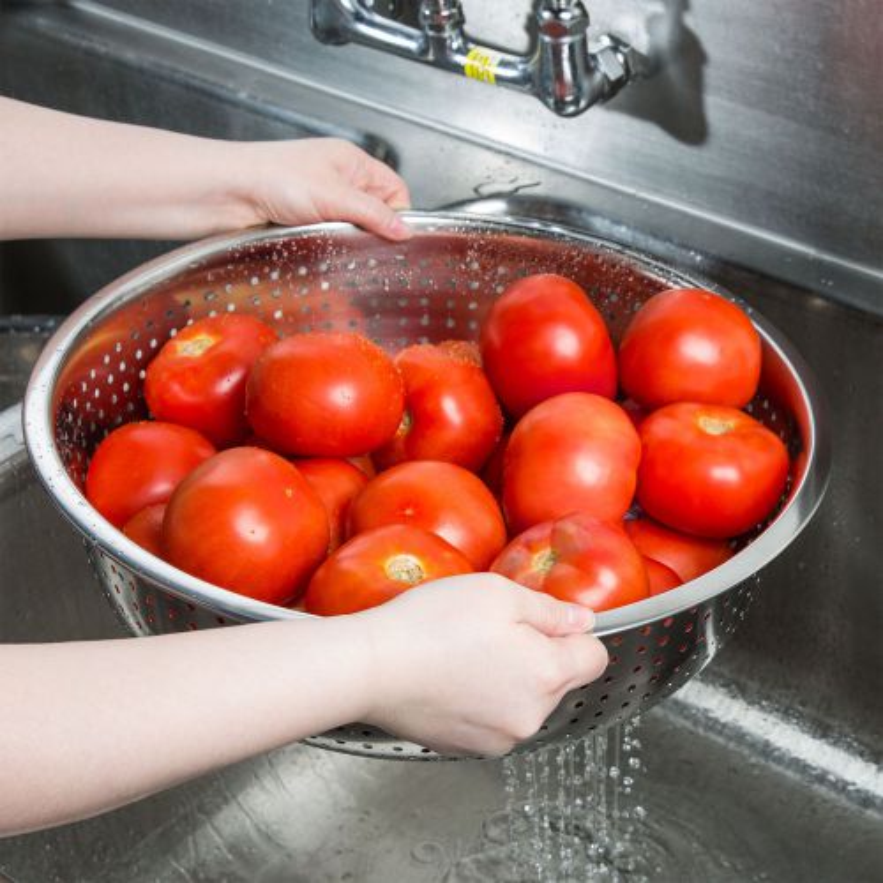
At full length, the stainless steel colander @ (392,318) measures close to 0.42 meters.
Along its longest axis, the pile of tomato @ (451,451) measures 0.35 meters.
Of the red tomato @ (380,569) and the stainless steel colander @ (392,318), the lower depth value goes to the red tomato.
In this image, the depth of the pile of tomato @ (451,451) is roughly 1.20 meters.
